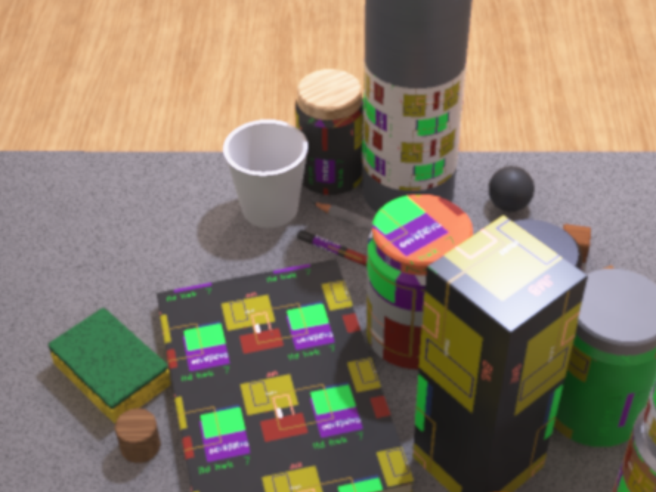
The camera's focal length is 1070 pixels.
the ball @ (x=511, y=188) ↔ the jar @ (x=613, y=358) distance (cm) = 26.6
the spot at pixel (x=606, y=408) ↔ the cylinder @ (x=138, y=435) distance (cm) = 34.6
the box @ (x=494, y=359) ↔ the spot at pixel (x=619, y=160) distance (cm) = 46.4
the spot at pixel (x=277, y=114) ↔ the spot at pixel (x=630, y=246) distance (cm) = 133.3
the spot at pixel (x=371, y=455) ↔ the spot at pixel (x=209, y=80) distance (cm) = 161.5
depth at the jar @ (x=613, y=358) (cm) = 74.4
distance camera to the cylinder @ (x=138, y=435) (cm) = 80.1
